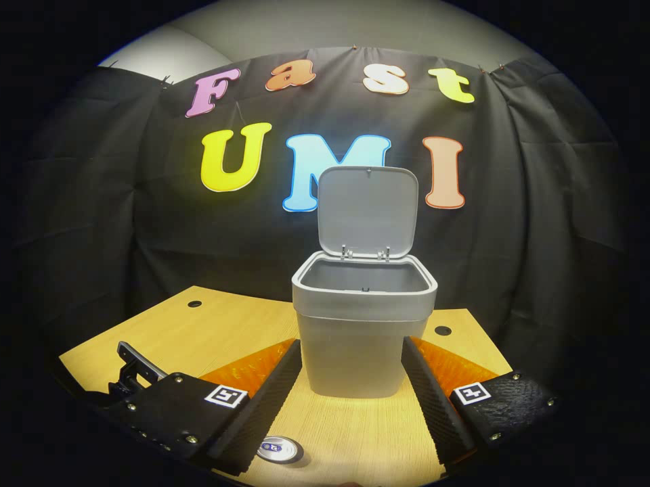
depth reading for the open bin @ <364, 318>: 25 centimetres.
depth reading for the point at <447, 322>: 61 centimetres.
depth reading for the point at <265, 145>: 67 centimetres.
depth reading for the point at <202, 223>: 74 centimetres.
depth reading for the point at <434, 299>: 25 centimetres.
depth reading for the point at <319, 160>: 66 centimetres.
